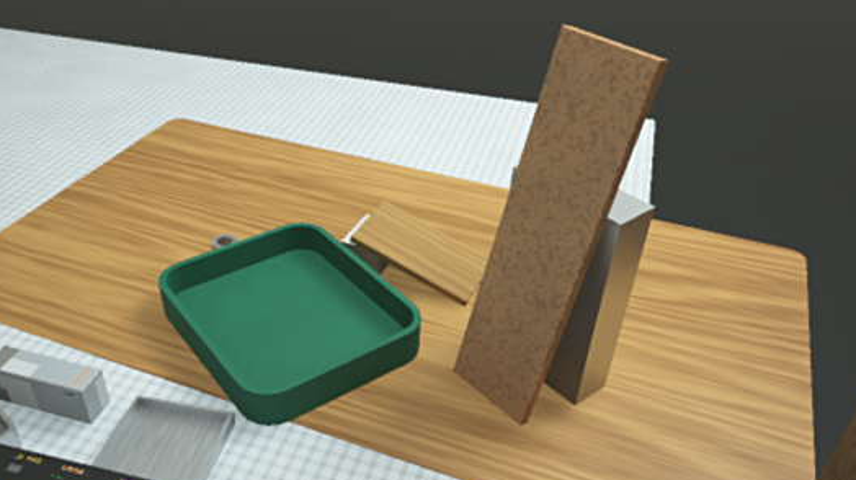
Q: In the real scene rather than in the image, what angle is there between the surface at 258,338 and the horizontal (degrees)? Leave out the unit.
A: 0
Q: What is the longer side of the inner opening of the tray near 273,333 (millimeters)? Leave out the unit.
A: 151
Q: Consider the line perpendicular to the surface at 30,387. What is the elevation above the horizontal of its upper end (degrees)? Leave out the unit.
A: 1
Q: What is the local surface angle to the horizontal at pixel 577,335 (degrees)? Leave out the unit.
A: 90
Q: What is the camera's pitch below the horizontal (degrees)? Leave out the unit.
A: 33
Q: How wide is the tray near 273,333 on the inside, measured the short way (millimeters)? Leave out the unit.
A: 127
